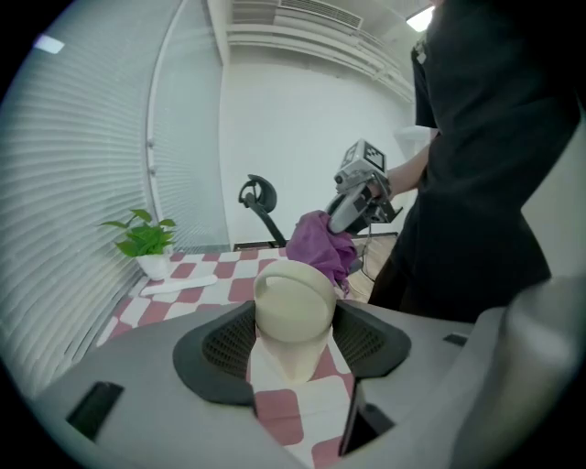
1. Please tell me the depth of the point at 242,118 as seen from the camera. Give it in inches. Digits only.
44.9
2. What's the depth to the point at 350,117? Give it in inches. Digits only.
54.2
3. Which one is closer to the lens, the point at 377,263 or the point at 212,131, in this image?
point at 212,131
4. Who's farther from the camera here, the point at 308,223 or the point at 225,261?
point at 225,261
